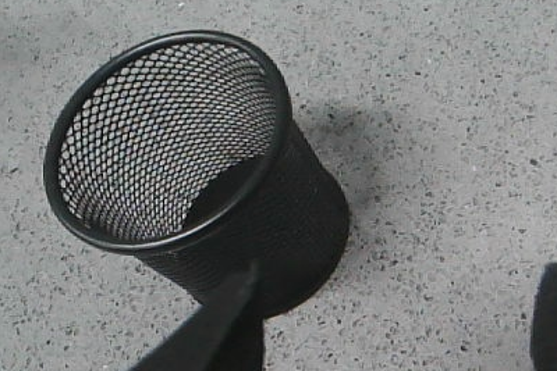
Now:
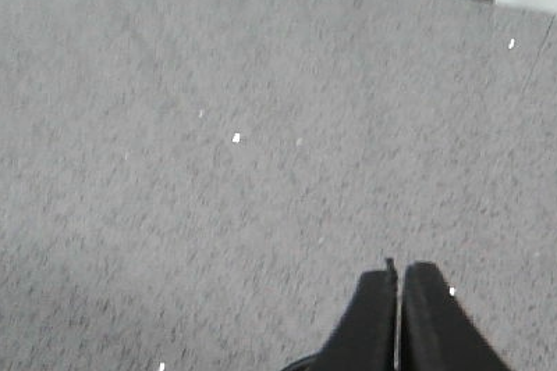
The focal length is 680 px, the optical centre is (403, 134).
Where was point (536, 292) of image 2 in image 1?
out of view
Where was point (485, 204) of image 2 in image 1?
out of view
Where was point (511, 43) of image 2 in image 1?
out of view
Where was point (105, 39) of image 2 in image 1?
out of view
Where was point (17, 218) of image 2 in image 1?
out of view
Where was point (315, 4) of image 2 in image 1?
out of view
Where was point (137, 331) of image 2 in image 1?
out of view
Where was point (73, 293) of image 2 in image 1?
out of view
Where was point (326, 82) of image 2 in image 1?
out of view
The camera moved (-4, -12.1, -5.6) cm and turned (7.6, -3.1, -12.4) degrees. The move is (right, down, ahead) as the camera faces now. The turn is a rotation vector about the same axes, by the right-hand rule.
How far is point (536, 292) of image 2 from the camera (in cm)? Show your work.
Match in image 1: out of view, so can't triangulate
Estimated depth ≈ 43.7 cm
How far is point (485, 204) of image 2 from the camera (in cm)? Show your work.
Match in image 1: out of view, so can't triangulate
Estimated depth ≈ 48.5 cm
